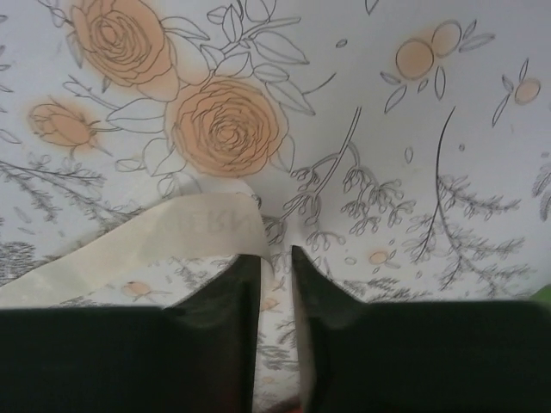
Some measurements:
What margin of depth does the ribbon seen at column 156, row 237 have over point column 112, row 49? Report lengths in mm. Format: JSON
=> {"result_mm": 52}
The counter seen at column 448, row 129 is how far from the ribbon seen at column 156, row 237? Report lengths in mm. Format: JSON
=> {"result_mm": 127}
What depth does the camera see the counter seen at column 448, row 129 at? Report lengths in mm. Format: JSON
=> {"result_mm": 121}
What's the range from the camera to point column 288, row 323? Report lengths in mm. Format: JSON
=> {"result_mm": 202}
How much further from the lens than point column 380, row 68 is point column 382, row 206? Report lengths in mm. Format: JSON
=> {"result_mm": 38}
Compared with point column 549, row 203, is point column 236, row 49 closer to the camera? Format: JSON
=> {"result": true}
